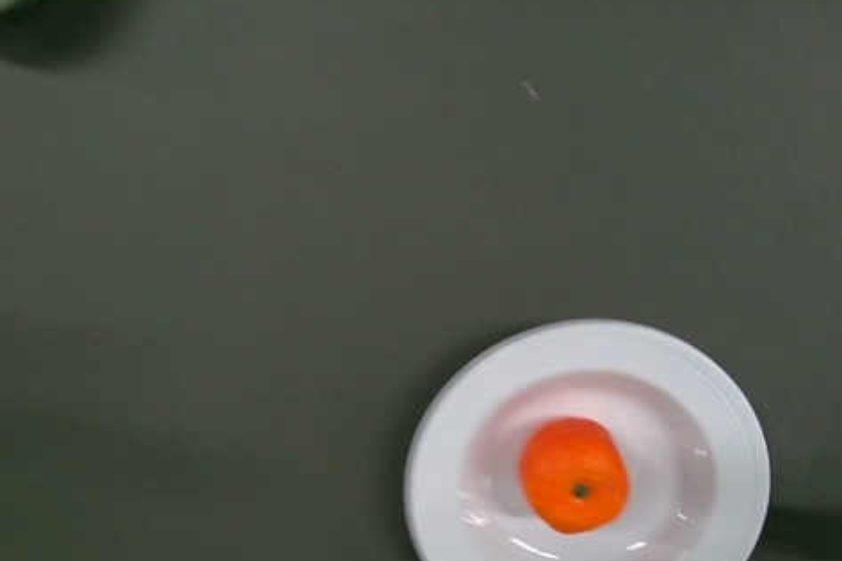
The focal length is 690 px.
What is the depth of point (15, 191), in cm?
42.9
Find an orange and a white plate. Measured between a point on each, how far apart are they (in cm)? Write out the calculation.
Orange: pixel (570, 467), depth: about 39.3 cm
White plate: pixel (686, 428), depth: about 41.6 cm
Offset in the image plane: about 7.9 cm
Depth offset = 41.6 - 39.3 = 2.3 cm
Straight-line distance = sqrt(offset in the image plane^2 + depth offset^2) = sqrt(7.9^2 + 2.3^2) = 8.2 cm
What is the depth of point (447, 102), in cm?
40.0
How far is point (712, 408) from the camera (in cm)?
40.4
